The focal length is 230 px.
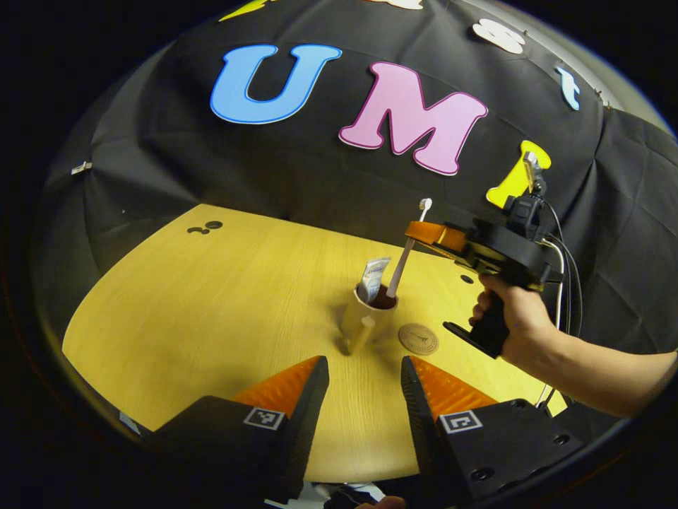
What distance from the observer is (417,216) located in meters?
0.665

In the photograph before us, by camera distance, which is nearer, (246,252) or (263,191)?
(246,252)

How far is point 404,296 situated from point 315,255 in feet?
0.820

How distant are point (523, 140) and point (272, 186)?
0.782m

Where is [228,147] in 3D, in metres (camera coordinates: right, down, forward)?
(-0.319, -0.334, 0.510)

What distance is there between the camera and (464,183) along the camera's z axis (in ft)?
1.868

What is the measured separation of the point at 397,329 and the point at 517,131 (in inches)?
28.18

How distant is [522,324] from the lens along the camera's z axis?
0.157 metres

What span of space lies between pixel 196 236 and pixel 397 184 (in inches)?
22.23

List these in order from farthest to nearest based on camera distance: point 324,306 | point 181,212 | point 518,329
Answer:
point 181,212 → point 324,306 → point 518,329

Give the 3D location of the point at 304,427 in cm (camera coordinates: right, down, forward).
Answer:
(-1.9, 8.4, 7.0)

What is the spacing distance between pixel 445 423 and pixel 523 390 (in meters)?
0.481

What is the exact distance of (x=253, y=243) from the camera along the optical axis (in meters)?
0.548

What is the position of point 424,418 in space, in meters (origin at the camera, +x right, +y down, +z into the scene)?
(0.034, 0.081, 0.067)

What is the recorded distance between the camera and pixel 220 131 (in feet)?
1.547

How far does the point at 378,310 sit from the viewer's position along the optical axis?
1.059ft

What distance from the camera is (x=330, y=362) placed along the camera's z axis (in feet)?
1.036

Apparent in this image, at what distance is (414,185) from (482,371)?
1.848 feet

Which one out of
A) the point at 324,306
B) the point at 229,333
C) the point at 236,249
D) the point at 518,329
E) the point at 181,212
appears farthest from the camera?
the point at 181,212

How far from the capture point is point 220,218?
0.608 metres

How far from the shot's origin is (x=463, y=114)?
42.5cm

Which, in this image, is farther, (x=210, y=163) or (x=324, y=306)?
(x=210, y=163)

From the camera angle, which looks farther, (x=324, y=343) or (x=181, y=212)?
(x=181, y=212)
